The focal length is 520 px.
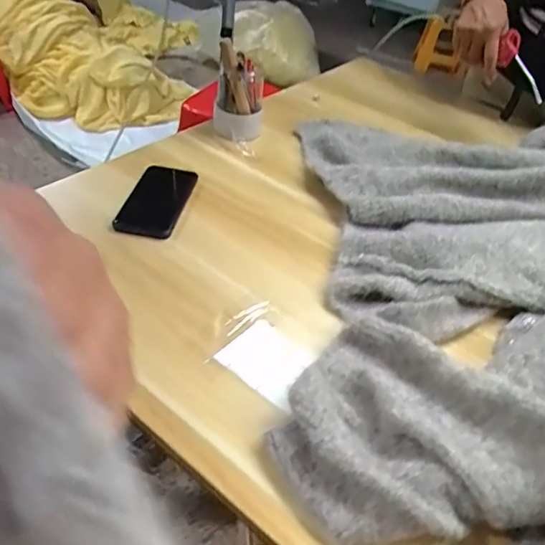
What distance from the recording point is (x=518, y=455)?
430 millimetres

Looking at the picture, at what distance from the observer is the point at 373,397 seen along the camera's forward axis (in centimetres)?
48.7

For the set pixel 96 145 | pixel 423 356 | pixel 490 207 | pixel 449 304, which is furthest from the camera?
pixel 96 145

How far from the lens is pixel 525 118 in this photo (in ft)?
3.34

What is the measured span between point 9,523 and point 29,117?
2.07 meters

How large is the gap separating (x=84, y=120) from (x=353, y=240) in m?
1.84

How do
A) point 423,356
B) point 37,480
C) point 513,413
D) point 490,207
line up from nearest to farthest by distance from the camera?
point 37,480 < point 513,413 < point 423,356 < point 490,207

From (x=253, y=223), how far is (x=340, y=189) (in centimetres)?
13.5

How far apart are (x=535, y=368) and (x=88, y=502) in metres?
0.49

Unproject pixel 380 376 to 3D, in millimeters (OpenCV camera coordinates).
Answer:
(102, 98, 496)

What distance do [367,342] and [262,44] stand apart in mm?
2393

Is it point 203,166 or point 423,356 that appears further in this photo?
point 203,166

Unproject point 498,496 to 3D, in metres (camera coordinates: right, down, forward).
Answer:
(0.173, 0.172, 0.402)

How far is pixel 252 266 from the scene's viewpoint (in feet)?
2.21

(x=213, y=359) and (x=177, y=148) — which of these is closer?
(x=213, y=359)

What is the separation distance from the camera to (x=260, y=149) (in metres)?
0.88

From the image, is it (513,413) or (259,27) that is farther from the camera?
(259,27)

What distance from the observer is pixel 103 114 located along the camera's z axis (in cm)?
213.6

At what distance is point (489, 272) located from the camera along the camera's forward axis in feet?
2.04

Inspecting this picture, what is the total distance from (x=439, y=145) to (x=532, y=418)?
0.47 meters

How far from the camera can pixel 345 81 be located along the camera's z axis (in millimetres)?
1182

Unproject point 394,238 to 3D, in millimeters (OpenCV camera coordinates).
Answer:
(151, -42, 644)

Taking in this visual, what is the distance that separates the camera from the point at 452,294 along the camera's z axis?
0.60m
